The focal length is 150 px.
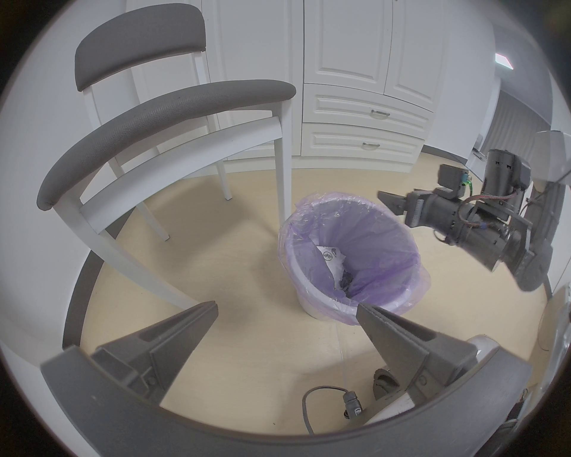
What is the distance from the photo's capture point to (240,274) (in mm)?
452

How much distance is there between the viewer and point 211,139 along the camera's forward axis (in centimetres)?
17.0

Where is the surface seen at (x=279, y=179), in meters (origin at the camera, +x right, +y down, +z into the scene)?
(-0.012, -0.109, 0.327)

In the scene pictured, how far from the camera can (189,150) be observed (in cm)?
15.7

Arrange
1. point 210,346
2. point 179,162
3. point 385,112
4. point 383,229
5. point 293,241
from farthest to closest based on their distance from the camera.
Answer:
1. point 385,112
2. point 210,346
3. point 383,229
4. point 293,241
5. point 179,162

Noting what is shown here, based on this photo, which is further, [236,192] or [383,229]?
[236,192]

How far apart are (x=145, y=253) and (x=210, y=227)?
0.311 metres

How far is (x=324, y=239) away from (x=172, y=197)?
829 millimetres

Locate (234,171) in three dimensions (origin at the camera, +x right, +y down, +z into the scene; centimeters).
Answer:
(-29.3, -33.7, 84.0)

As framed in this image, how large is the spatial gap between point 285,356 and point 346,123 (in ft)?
3.121

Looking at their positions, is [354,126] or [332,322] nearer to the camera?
[332,322]

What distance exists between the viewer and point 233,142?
7.63 inches

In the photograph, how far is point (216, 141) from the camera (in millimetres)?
176

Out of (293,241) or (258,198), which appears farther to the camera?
(258,198)

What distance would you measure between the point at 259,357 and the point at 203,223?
521mm

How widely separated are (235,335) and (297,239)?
12.34 inches

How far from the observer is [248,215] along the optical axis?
617mm

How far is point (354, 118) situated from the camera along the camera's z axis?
2.026ft

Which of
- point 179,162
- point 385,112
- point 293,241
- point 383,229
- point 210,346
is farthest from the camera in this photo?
point 385,112

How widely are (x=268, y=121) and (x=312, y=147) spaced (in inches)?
24.40

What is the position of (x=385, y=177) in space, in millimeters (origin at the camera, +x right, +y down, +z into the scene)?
(611, -314, 813)

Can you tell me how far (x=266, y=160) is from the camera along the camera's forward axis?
810 mm

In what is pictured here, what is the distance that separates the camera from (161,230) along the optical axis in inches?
19.76
